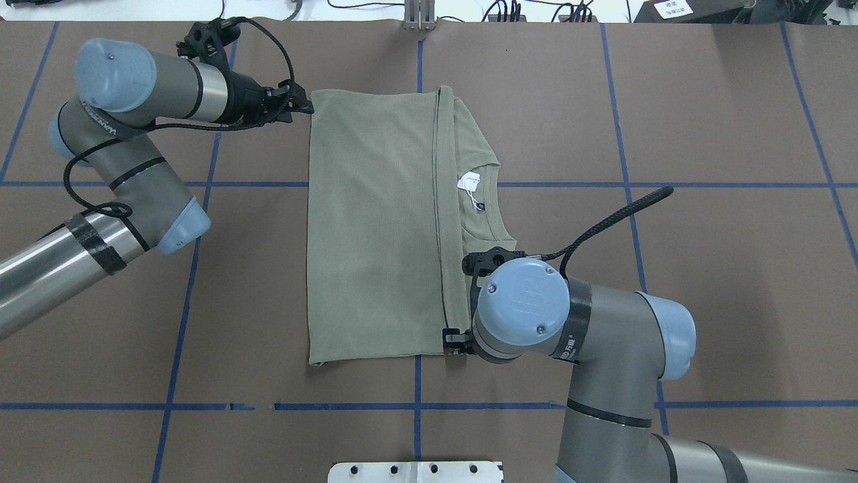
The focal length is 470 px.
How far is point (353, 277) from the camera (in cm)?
81.5
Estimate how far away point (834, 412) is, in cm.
76.3
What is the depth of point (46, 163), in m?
0.903
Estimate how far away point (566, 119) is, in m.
0.954
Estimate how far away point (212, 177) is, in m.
0.898
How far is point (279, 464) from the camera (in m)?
0.725
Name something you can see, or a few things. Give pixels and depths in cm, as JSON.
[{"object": "olive green long-sleeve shirt", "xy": [383, 163], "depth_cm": 90.2}, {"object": "aluminium frame post", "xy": [419, 15], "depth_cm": 99.1}, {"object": "white paper price tag", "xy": [469, 182], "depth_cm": 90.0}, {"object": "black labelled box", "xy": [665, 11], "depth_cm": 110.1}]
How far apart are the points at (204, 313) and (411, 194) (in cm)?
41.7
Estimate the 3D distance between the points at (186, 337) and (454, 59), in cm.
75.4
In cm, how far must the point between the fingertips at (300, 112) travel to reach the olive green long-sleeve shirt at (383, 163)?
18.0
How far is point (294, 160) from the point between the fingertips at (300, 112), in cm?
13.9
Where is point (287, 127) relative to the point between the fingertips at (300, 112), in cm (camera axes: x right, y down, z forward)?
-6.4, -0.9, 14.0
